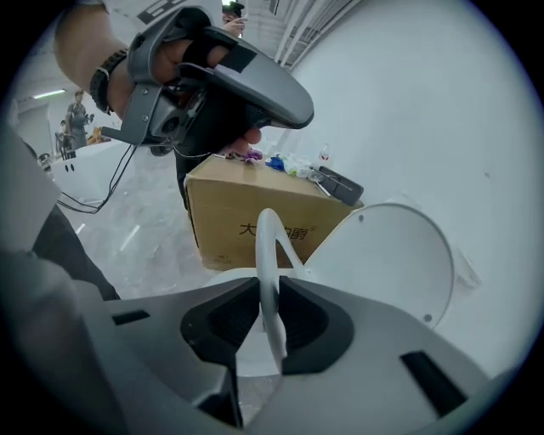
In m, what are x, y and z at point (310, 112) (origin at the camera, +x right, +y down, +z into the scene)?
(0.029, -0.079, 0.081)

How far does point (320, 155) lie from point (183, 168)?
3.082 feet

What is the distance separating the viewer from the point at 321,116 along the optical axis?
1.012 metres

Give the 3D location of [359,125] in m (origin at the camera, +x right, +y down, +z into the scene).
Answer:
(0.530, -0.553, 0.598)

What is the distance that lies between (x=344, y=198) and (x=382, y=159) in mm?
282

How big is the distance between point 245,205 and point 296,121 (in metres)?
0.433

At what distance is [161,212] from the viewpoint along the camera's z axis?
101.8 cm

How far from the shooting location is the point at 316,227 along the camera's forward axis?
2.047ft

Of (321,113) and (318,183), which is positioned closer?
(318,183)

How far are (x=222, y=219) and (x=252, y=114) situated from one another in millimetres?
492

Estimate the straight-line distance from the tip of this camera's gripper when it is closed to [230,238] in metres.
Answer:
0.543

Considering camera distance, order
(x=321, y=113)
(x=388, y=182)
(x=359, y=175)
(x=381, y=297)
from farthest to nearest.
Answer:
(x=321, y=113) > (x=359, y=175) > (x=388, y=182) > (x=381, y=297)

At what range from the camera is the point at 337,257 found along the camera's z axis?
13.68 inches

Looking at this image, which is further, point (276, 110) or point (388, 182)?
point (388, 182)

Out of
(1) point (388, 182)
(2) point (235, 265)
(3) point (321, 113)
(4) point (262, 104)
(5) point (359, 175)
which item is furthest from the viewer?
(3) point (321, 113)

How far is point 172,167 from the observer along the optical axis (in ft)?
5.757

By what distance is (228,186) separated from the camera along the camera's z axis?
43.6 cm

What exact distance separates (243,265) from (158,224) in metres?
0.860

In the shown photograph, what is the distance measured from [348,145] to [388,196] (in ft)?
1.486

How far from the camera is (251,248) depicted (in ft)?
2.194

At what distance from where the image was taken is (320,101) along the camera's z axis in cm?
101.1

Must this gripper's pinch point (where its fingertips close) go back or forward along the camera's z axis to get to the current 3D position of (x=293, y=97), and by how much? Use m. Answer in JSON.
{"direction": "back", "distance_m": 0.036}

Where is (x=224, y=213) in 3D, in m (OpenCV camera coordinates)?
(-0.195, -0.010, 0.514)

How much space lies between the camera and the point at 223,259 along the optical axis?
71.3 cm

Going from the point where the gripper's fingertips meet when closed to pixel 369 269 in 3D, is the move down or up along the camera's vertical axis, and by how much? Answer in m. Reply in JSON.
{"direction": "down", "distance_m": 0.072}

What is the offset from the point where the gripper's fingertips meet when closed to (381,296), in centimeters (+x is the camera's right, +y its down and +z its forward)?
(23.9, 11.9, 9.0)

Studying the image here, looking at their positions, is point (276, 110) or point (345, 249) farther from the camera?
point (345, 249)
